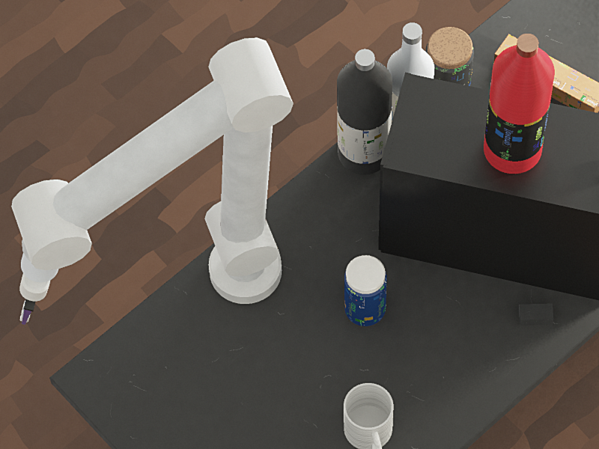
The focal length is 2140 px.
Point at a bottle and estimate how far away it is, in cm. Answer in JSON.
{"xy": [363, 113], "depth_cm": 337.2}
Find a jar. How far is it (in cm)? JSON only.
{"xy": [365, 290], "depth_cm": 331.8}
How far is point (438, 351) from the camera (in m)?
3.421
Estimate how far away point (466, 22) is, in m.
4.459
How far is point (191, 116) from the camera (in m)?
2.953
